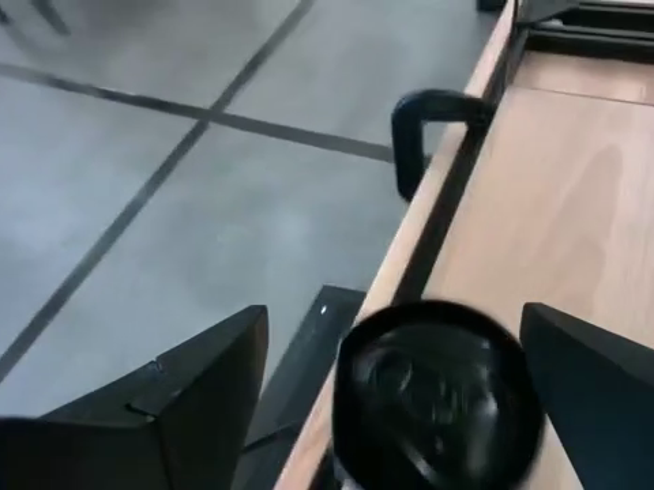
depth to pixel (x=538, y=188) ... 306 millimeters
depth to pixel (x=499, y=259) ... 284 millimeters
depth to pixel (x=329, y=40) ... 1907 millimeters
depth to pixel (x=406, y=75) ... 1682 millimeters
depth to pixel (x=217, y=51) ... 2038 millimeters
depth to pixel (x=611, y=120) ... 323 millimeters
